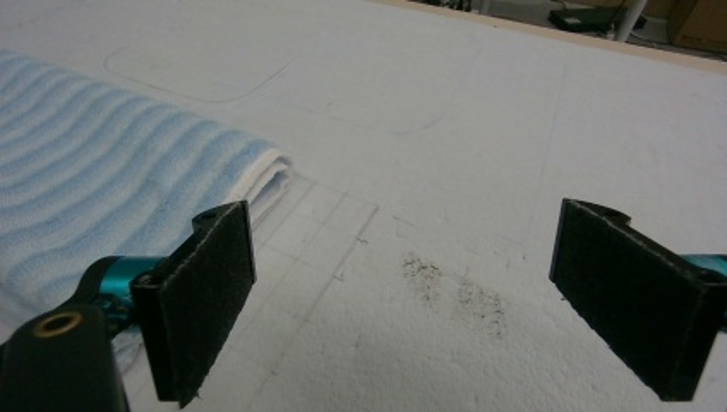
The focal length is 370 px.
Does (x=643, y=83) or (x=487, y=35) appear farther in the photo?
(x=487, y=35)

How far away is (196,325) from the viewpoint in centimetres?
7.3

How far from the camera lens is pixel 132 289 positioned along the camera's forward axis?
6.3 centimetres

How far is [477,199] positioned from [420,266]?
0.056 m

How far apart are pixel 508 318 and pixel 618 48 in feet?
0.983

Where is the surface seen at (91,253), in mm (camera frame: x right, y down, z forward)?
(-123, 22, 167)

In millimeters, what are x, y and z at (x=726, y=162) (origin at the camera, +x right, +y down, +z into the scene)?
(220, -26, 225)

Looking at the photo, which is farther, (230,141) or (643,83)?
(643,83)

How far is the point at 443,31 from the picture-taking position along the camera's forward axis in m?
0.345

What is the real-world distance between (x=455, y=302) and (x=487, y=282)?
0.063ft

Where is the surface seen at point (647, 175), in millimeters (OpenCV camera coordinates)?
(166, -17, 216)

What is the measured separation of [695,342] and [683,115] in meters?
0.273

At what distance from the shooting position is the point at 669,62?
0.309 meters

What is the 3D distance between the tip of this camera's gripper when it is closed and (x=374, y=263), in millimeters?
66

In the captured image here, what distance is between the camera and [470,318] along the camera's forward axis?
0.514ft

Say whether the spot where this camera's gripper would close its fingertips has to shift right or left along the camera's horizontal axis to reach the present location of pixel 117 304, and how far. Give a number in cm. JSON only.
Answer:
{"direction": "left", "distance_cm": 5.5}

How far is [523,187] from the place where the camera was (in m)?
0.209

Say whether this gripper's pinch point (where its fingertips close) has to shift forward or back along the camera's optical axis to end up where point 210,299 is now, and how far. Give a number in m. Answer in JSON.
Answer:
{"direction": "back", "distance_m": 0.033}

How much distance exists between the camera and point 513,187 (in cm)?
20.9

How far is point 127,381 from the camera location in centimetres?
13.3

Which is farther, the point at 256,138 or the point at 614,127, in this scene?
the point at 614,127

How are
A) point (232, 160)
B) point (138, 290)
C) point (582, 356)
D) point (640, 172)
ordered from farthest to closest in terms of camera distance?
point (640, 172), point (232, 160), point (582, 356), point (138, 290)

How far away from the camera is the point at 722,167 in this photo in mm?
222

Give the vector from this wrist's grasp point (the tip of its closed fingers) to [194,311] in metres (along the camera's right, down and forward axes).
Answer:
(-0.042, 0.014, -0.039)

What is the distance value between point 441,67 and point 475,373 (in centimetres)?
23.6

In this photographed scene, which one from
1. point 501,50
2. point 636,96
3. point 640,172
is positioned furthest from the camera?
point 501,50

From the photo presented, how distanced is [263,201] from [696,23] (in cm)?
225.6
